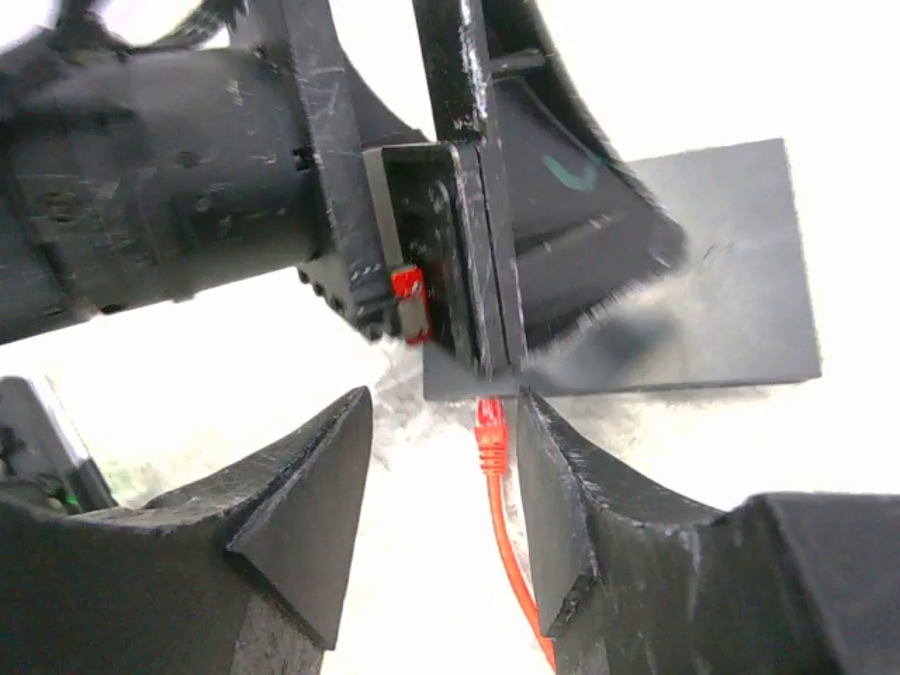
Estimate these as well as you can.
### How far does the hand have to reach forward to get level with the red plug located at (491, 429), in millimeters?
44

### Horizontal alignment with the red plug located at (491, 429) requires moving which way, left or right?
right

